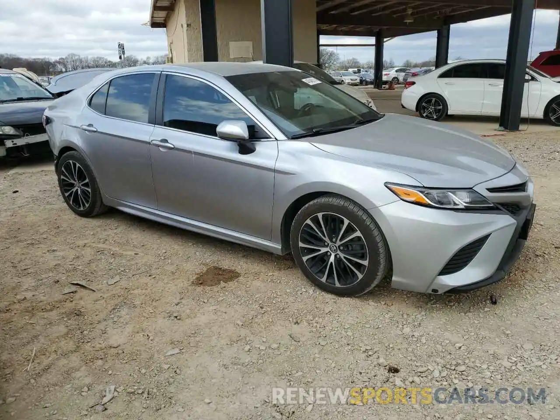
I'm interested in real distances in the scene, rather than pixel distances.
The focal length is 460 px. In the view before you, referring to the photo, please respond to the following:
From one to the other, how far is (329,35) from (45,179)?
27.1 m

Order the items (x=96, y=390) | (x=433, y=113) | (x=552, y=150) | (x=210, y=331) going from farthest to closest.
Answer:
1. (x=433, y=113)
2. (x=552, y=150)
3. (x=210, y=331)
4. (x=96, y=390)

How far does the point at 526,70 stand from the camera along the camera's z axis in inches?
407

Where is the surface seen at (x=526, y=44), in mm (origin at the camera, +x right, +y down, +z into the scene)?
(5109, -3429, 9625)

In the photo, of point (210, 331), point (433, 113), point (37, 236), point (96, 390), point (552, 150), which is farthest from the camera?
point (433, 113)

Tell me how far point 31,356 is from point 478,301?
2.90 m

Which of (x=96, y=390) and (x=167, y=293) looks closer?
(x=96, y=390)

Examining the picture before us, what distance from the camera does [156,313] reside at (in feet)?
10.5

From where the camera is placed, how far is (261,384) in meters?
2.48

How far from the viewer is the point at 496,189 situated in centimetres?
294

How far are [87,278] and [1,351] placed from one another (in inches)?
38.2

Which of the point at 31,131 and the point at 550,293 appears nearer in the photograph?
the point at 550,293

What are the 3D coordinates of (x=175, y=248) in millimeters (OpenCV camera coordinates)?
(-969, 358, 4285)

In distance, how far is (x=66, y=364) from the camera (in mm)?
2691

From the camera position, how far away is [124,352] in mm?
2781

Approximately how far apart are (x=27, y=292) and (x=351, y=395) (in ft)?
8.57

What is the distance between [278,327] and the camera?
2.98 m

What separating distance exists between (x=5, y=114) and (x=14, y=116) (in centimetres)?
13

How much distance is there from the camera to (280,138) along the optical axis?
11.1 ft

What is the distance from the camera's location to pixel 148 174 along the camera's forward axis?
4.11 m

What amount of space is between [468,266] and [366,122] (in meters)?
1.62

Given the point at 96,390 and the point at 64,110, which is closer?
the point at 96,390

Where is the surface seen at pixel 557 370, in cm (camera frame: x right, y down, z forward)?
(148, 86, 248)
